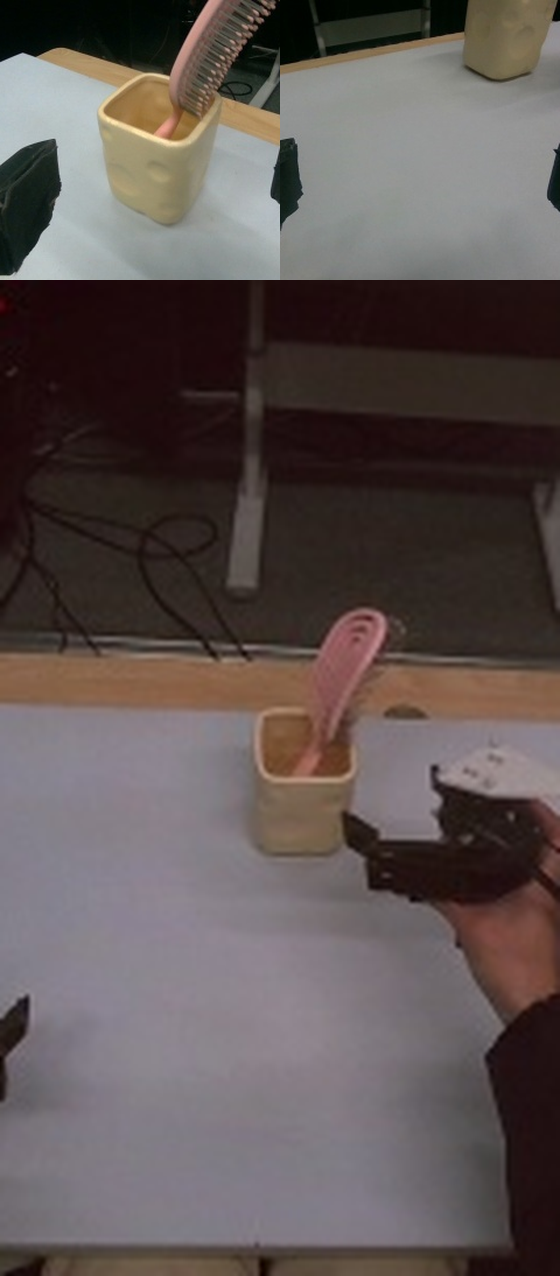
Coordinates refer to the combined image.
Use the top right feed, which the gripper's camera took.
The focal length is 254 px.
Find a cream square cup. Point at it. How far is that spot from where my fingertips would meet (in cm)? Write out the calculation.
Where the fingertips would meet: pixel (421, 157), depth ≈ 11.4 cm
Cream square cup: pixel (508, 36), depth ≈ 29.2 cm
Forward = object depth − fingertip depth = 29.2 − 11.4 = 17.8 cm
Right of the fingertips ≈ 11.5 cm
Down from the fingertips ≈ -12.7 cm
Straight-line distance = √(forward² + right² + down²) = √(17.8² + 11.5² + (-12.7)²) = 24.7 cm
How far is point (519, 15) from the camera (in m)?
0.278
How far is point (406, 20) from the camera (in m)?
1.738
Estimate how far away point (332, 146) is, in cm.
23.8
